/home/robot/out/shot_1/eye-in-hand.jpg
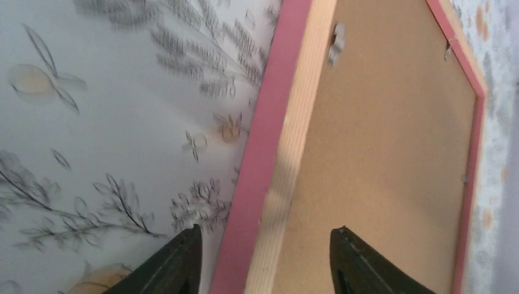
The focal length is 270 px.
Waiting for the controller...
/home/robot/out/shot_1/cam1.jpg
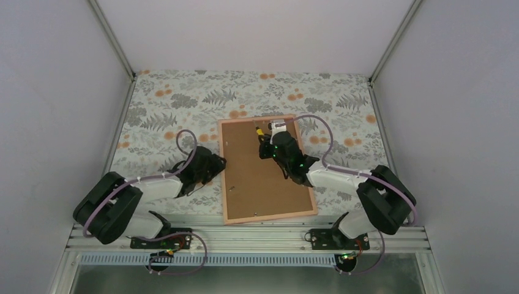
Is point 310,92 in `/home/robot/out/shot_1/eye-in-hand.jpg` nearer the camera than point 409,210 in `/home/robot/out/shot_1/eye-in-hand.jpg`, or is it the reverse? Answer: Point 310,92 in `/home/robot/out/shot_1/eye-in-hand.jpg`
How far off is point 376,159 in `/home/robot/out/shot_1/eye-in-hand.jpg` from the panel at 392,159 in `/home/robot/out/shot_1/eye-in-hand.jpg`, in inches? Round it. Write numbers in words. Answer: One inch
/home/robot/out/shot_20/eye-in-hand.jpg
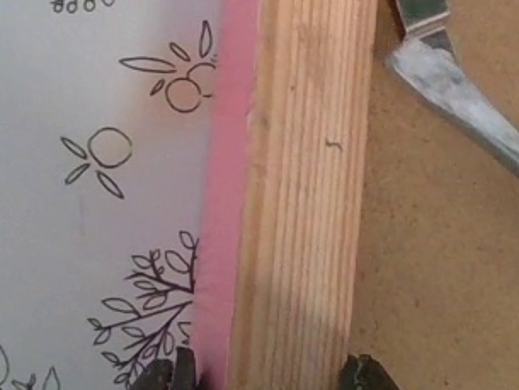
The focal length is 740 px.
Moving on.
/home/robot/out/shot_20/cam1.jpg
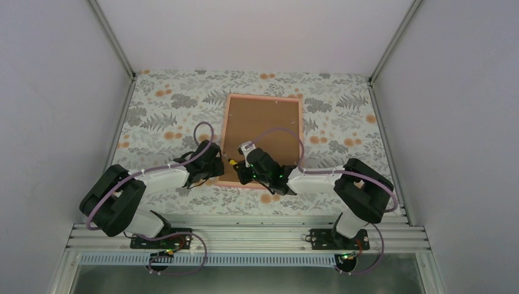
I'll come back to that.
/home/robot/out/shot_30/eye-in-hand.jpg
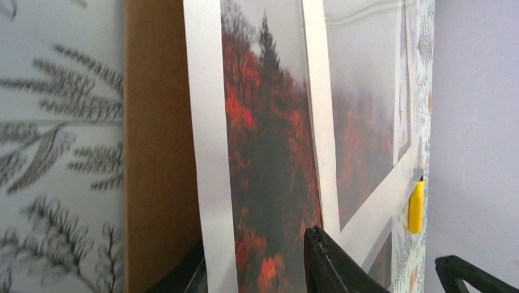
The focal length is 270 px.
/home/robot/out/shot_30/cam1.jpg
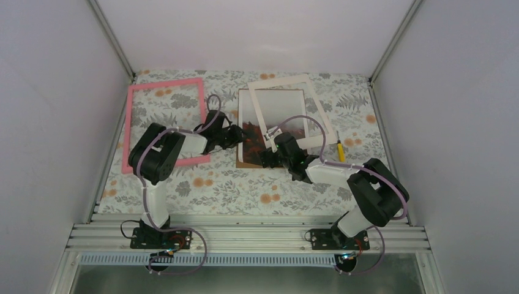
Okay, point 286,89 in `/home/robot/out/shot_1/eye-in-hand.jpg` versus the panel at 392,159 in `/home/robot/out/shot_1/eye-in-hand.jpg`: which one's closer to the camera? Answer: Point 286,89 in `/home/robot/out/shot_1/eye-in-hand.jpg`
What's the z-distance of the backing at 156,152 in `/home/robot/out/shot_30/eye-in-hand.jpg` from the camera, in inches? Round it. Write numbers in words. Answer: Three inches
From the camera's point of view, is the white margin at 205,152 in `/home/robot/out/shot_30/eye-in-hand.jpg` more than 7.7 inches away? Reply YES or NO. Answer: NO
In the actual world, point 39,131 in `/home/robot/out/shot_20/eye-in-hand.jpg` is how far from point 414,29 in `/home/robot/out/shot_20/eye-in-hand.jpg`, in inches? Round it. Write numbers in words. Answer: Two inches
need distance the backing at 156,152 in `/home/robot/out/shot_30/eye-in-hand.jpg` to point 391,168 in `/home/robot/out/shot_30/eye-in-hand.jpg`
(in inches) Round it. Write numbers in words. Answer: Eleven inches
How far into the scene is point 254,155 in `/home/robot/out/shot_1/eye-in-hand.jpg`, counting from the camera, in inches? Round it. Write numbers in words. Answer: Four inches
